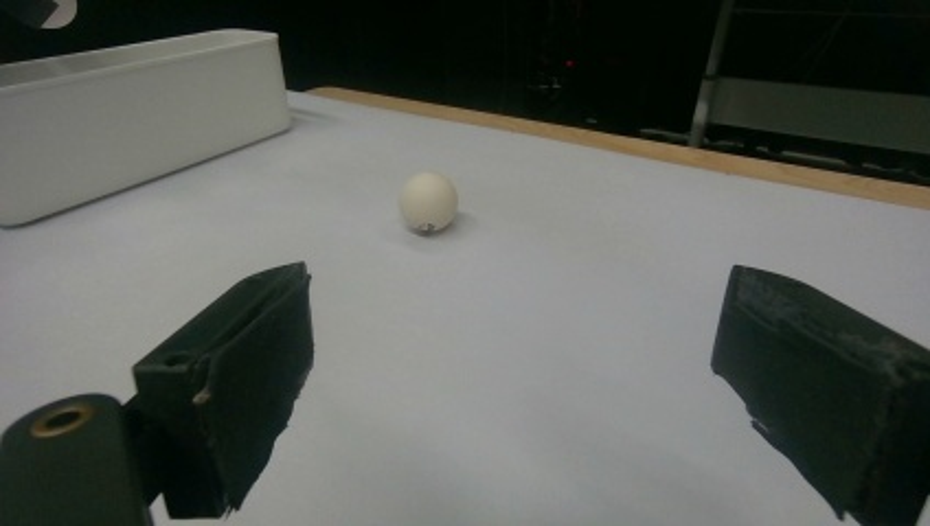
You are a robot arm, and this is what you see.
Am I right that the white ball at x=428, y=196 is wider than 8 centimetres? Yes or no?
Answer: no
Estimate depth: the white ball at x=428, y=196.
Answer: Approximately 30.2 centimetres.
